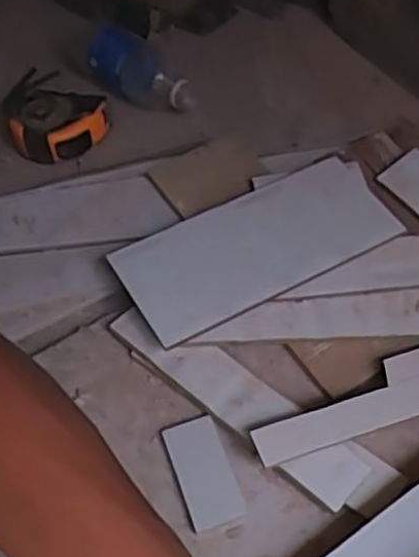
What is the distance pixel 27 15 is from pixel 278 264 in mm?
531

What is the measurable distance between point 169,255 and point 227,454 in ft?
0.598

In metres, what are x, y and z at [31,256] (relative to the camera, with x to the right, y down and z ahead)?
(-0.165, -0.019, 0.674)

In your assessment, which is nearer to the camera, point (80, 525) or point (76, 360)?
point (80, 525)

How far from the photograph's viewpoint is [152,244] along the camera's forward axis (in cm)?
63.9

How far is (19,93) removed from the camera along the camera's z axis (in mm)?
798

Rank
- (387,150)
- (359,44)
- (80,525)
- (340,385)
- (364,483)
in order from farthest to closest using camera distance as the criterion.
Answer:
(359,44) → (387,150) → (340,385) → (364,483) → (80,525)

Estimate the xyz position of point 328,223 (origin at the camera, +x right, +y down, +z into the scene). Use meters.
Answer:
(0.106, -0.048, 0.626)

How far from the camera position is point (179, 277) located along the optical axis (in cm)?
60.7

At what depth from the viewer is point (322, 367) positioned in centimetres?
59.2

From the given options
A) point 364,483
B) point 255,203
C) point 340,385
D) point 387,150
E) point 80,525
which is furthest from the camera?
point 387,150

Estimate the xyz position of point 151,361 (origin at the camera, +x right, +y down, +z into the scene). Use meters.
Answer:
(-0.048, 0.071, 0.599)

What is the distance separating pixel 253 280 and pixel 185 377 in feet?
0.333

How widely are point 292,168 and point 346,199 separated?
7.2 cm

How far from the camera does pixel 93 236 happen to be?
67.8cm

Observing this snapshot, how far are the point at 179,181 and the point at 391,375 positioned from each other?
0.281 metres

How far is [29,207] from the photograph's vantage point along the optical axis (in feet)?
2.289

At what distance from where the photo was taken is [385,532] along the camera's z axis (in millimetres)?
481

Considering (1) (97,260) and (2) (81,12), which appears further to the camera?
(2) (81,12)

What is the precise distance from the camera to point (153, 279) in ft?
2.002

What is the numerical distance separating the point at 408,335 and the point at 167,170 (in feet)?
0.953

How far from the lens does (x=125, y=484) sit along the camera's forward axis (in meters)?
0.355

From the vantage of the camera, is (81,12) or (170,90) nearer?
(170,90)
